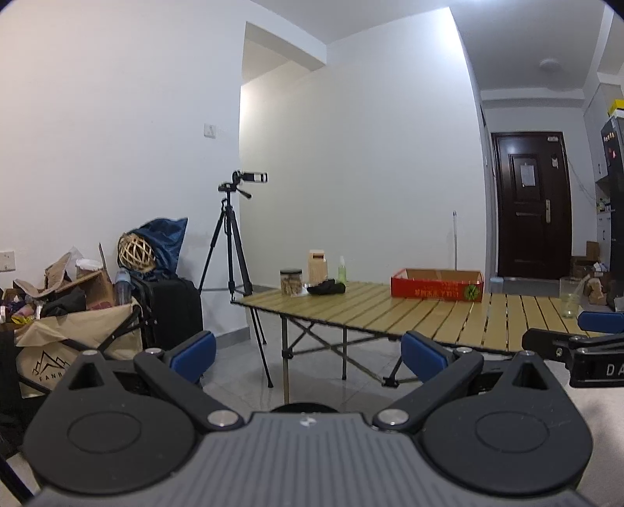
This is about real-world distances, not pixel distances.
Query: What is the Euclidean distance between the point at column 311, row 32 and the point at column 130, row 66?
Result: Around 193.2 centimetres.
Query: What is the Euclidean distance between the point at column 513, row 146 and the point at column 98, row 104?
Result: Around 458.6 centimetres.
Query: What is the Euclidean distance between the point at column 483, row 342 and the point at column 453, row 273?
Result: Around 57.7 centimetres.
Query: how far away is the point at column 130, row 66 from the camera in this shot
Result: Somewhere near 112.0 centimetres.
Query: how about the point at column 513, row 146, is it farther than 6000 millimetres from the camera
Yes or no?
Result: no
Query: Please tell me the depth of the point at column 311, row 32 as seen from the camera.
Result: Looks like 224.7 centimetres.
